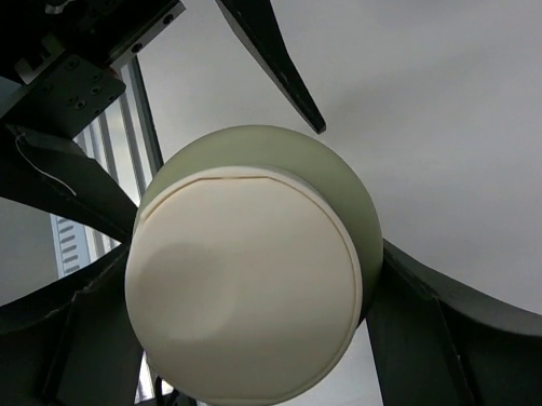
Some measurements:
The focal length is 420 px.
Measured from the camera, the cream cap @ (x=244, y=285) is 87 mm away.
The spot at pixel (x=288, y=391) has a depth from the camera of 90 mm.
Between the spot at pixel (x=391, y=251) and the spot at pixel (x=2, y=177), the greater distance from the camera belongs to the spot at pixel (x=2, y=177).
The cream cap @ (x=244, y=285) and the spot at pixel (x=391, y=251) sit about 54 mm from each other.
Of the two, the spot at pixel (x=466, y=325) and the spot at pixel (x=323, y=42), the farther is the spot at pixel (x=323, y=42).
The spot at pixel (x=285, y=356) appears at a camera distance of 88 mm.
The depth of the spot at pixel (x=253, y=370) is 89 mm.
